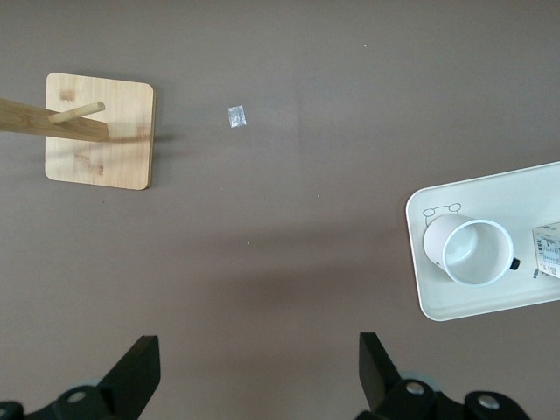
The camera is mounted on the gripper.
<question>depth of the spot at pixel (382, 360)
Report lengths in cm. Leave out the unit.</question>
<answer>12.4</answer>
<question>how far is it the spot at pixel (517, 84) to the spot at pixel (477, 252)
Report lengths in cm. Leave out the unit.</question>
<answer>26.0</answer>
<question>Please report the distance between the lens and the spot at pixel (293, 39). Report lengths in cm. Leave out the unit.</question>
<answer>49.8</answer>
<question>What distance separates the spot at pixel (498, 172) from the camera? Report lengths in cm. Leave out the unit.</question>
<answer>52.1</answer>
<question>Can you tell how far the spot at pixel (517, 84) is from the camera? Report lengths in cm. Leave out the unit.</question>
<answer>50.2</answer>
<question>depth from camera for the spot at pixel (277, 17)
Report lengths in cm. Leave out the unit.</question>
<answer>49.4</answer>
